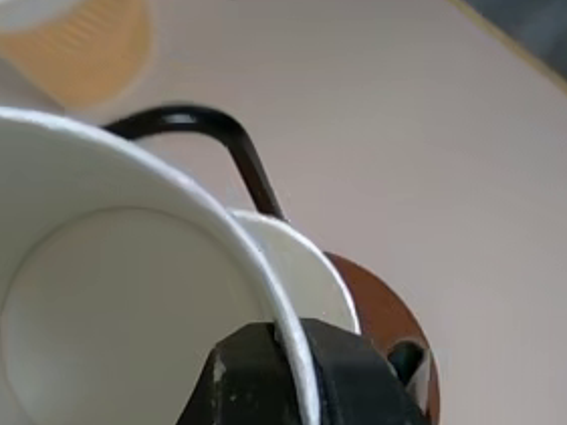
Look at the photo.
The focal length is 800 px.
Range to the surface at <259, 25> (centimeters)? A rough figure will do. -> About 32 centimeters from the camera.
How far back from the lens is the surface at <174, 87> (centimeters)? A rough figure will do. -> It's 32 centimeters away.
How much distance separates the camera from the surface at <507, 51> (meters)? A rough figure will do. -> Roughly 0.30 meters.
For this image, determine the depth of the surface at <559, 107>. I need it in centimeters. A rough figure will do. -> It's 29 centimeters away.
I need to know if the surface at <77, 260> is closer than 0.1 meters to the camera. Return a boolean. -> False
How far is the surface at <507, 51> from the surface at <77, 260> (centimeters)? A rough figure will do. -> Somewhere around 21 centimeters.
